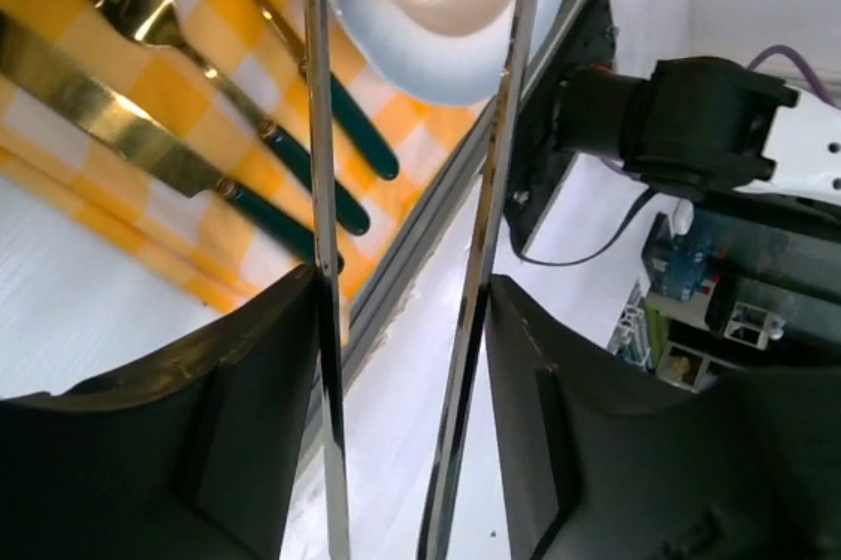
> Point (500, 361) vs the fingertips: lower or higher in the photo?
lower
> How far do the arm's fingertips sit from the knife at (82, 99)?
11.7 centimetres
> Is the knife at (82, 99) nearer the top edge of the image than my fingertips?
yes
